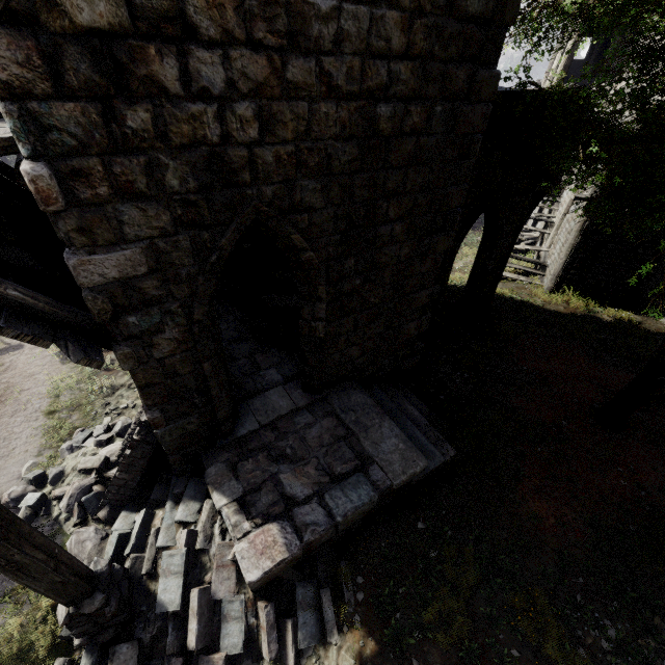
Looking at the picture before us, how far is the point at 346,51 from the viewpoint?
12.0 feet

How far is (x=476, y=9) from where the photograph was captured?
4195mm

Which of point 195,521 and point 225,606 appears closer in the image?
point 225,606

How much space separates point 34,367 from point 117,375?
236 centimetres

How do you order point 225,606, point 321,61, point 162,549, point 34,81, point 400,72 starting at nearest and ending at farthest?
point 34,81, point 321,61, point 400,72, point 225,606, point 162,549

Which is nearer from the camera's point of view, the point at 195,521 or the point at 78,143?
the point at 78,143

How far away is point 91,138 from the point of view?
292 cm

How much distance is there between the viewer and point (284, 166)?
4.00 m

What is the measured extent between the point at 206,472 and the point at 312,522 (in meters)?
2.01

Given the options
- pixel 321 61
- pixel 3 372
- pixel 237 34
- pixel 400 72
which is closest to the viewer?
pixel 237 34

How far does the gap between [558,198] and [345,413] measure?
15878 millimetres

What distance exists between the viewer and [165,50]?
9.42 ft

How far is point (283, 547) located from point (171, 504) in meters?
2.20

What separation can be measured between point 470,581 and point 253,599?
3.40 meters

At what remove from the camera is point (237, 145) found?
3.59m

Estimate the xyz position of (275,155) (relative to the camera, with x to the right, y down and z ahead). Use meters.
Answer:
(-0.66, -2.06, 3.87)

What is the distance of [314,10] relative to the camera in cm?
330

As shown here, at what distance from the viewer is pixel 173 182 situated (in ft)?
11.3

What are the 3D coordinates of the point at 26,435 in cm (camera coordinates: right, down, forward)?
(-677, 229, 736)

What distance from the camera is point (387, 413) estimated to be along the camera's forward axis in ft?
23.6

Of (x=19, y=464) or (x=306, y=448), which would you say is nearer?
(x=306, y=448)

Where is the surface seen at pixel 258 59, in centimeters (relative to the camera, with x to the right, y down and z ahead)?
(-73, -268, 327)

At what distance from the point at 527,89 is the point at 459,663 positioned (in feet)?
33.6
